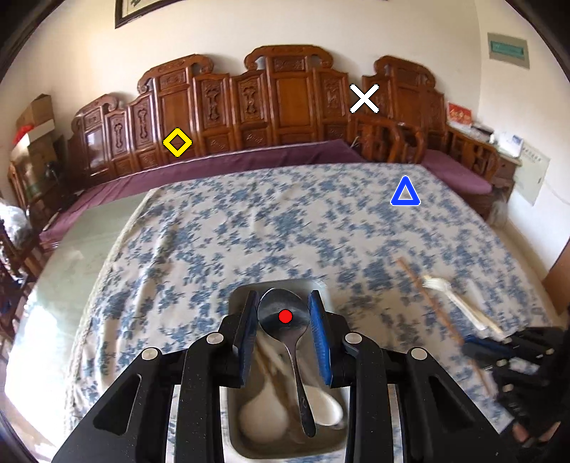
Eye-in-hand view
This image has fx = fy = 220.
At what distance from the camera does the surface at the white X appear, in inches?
43.1 inches
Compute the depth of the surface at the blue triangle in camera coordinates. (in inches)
21.6 inches
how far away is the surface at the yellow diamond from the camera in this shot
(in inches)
44.3 inches
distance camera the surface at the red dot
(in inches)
4.8 inches
